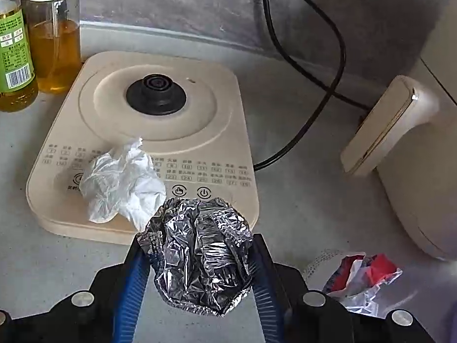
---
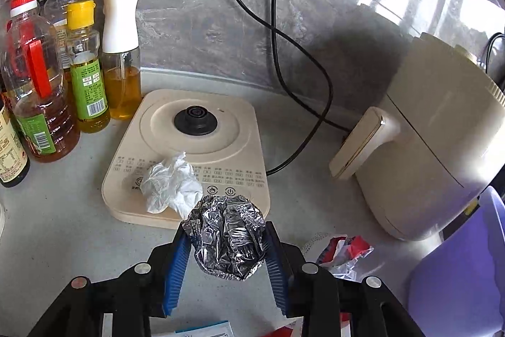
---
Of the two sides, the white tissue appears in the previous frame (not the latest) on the left.
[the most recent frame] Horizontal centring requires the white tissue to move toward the right.
